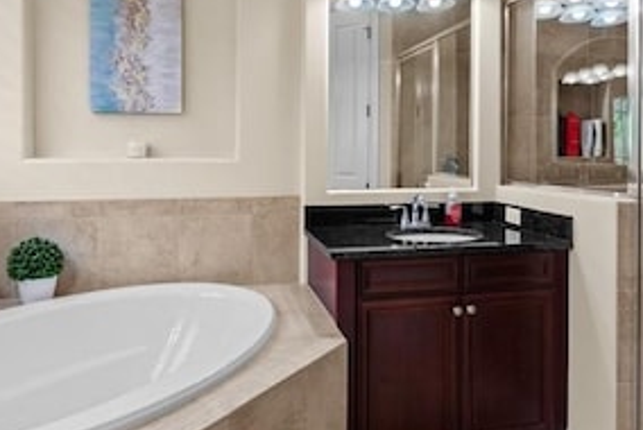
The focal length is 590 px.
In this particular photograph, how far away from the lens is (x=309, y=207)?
8.70ft

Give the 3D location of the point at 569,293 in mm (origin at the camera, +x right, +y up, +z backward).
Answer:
(951, -289, -2309)

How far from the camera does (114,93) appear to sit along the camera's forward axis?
2569mm

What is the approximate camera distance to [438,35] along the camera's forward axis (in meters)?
2.74

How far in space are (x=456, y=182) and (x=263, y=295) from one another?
106 cm

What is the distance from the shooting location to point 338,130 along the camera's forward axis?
2.65m

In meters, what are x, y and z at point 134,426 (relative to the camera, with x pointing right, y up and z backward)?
(-0.41, -0.46, -1.37)

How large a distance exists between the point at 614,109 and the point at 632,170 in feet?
0.96

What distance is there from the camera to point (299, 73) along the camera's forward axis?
265 cm

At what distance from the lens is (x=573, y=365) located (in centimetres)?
231

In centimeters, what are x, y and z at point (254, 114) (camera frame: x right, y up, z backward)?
(-30, 46, -264)

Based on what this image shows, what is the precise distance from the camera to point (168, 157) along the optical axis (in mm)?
2672

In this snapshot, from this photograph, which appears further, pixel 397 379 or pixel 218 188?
pixel 218 188

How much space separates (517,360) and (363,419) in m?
0.62

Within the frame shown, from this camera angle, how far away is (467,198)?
110 inches

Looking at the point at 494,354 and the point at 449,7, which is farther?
the point at 449,7

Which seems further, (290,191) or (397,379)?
(290,191)

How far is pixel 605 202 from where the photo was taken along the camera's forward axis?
6.79 ft

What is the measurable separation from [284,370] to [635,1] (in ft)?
5.88

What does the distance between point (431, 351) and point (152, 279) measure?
3.98 feet

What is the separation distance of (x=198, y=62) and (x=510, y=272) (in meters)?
1.61
